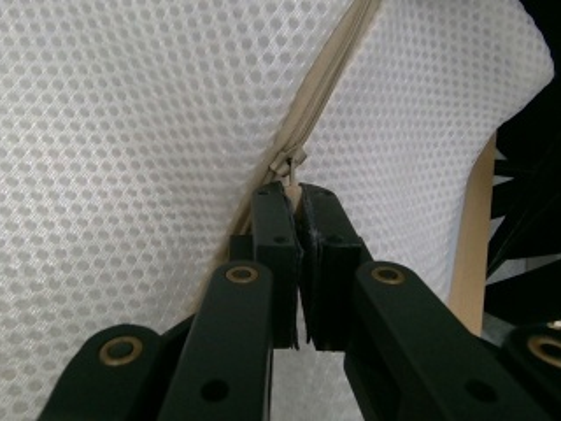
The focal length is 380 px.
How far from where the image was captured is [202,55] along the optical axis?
9.9cm

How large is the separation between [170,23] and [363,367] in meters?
0.10

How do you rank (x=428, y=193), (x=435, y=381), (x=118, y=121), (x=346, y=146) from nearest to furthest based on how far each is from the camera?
(x=435, y=381)
(x=118, y=121)
(x=346, y=146)
(x=428, y=193)

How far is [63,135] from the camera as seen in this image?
0.10 meters

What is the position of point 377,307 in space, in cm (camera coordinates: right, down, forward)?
(1.6, 1.6, 6.4)

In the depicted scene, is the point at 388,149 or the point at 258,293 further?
the point at 388,149

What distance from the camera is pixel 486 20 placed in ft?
0.54

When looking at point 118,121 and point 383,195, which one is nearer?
point 118,121

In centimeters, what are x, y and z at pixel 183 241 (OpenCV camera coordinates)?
(-2.6, 0.8, 10.1)

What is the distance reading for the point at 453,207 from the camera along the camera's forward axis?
0.601 ft

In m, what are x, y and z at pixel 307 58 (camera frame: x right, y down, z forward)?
(0.007, -0.042, 0.105)

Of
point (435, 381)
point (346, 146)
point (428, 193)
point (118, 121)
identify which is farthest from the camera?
point (428, 193)

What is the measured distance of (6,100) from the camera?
0.10 meters

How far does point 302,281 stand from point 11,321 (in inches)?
3.09

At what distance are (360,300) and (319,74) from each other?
7.0 centimetres

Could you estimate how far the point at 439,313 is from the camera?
62 millimetres

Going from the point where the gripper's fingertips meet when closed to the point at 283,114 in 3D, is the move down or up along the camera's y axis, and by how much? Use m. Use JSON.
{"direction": "up", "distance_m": 0.029}

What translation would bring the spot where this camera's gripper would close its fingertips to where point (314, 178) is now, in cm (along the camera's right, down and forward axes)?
(0.9, -1.2, 1.2)

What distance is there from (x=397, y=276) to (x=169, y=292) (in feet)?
0.19

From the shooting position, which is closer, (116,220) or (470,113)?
(116,220)

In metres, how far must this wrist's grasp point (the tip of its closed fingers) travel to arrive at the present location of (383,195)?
0.05

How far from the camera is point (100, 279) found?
10.0cm

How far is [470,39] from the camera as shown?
0.17 meters

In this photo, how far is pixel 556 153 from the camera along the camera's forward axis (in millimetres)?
284

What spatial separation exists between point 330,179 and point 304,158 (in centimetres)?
1.6

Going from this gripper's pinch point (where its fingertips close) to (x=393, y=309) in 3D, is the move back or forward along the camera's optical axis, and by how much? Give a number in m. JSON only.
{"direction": "back", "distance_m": 0.049}
